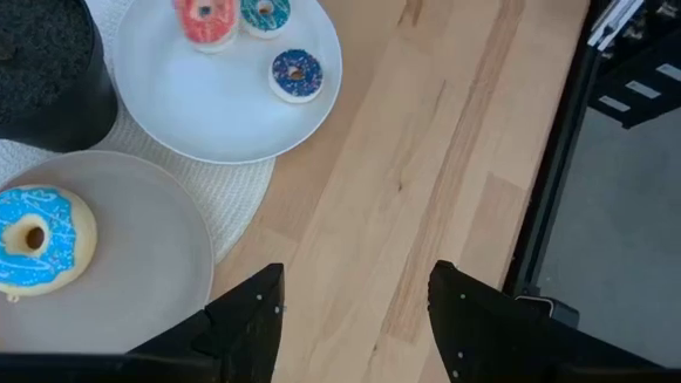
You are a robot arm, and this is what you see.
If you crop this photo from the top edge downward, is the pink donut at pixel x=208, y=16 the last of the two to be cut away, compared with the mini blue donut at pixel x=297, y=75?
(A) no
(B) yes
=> A
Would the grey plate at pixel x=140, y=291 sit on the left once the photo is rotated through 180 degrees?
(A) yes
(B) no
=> B
